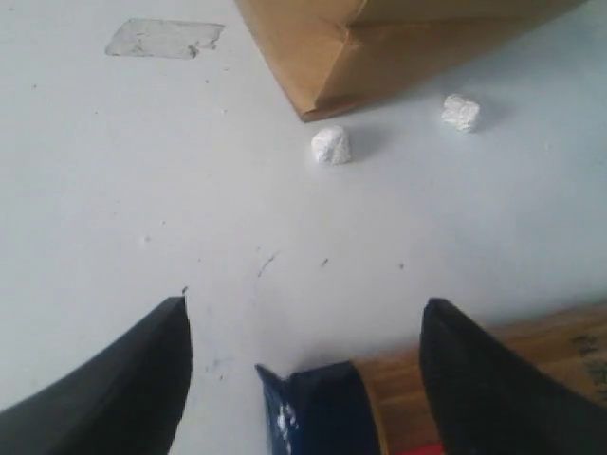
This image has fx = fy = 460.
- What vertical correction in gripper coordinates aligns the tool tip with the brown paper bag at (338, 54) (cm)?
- Up by 6.4cm
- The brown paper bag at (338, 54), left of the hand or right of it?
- Right
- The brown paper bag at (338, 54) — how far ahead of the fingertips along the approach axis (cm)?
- 8.1cm
